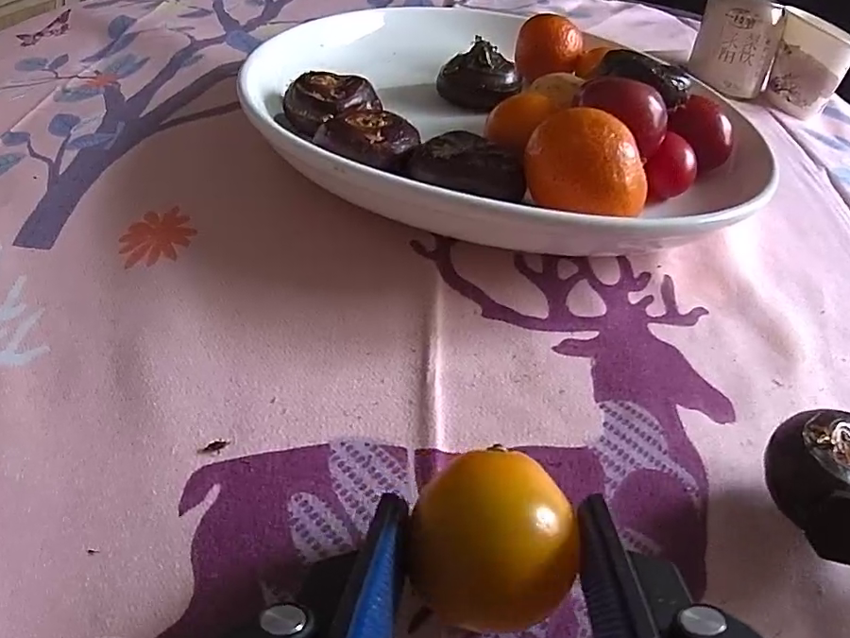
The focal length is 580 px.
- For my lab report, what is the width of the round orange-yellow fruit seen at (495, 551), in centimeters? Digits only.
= 3.3
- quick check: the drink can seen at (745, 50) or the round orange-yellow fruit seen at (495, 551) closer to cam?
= round orange-yellow fruit
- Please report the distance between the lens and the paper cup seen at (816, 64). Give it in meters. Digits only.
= 0.361
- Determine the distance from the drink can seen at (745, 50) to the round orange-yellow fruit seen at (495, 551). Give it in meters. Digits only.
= 0.433
